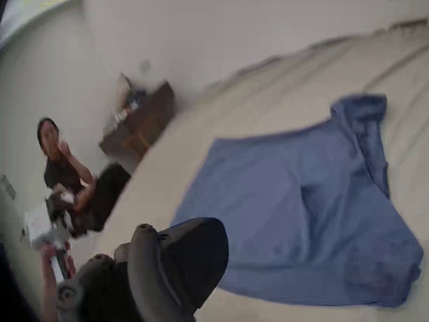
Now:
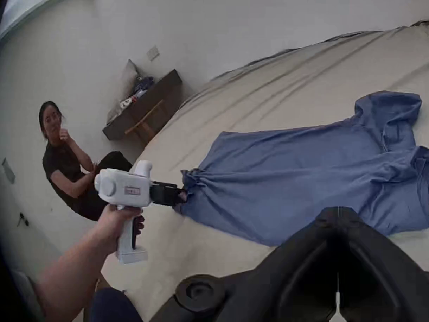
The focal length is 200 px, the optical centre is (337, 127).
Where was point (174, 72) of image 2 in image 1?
[166, 83]
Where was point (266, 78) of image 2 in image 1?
[254, 86]
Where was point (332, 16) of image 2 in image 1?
[313, 24]
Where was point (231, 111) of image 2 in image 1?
[224, 118]
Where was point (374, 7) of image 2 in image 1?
[352, 13]
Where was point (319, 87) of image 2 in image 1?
[302, 92]
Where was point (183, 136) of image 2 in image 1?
[181, 144]
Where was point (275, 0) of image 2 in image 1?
[259, 11]
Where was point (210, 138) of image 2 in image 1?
[207, 145]
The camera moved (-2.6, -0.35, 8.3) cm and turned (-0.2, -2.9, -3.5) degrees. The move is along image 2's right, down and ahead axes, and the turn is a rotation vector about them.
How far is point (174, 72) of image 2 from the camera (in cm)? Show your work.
Match in image 1: (166, 83)
Lens distortion: too large to triangulate
Depth ≈ 135.1 cm
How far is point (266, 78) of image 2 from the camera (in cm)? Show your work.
Match in image 1: (254, 86)
Lens distortion: too large to triangulate
Depth ≈ 94.5 cm
